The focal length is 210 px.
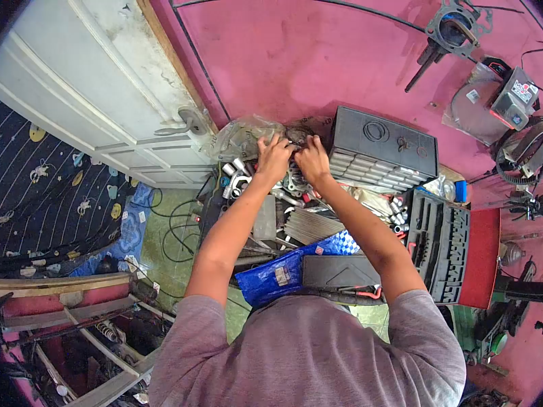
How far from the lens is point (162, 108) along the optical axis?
0.497 meters

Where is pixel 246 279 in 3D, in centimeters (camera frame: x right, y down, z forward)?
(-7.0, 20.7, 54.4)

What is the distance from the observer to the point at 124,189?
1.422 meters

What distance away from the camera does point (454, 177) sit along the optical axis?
56.7 centimetres

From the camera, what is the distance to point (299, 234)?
1.933ft

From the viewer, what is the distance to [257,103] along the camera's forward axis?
23.34 inches

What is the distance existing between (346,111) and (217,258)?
0.435 metres

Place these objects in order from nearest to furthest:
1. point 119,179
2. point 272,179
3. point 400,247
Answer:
1. point 400,247
2. point 272,179
3. point 119,179

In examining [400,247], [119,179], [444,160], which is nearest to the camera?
[400,247]

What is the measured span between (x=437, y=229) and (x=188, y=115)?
88.1 centimetres

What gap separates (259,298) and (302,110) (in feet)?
1.833

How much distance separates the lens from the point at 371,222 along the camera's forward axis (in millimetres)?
371

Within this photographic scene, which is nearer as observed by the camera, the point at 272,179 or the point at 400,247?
the point at 400,247

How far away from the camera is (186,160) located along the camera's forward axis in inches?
36.45

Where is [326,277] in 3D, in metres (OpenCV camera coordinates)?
(0.153, 0.207, 0.546)

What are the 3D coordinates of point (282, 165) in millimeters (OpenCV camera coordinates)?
(27, -94, 514)

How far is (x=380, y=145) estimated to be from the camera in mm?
438

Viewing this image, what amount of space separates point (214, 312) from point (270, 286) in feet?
1.015

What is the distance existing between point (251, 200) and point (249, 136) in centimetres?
29.7

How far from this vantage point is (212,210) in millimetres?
637

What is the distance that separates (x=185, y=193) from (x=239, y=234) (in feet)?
4.084

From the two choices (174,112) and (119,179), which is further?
(119,179)
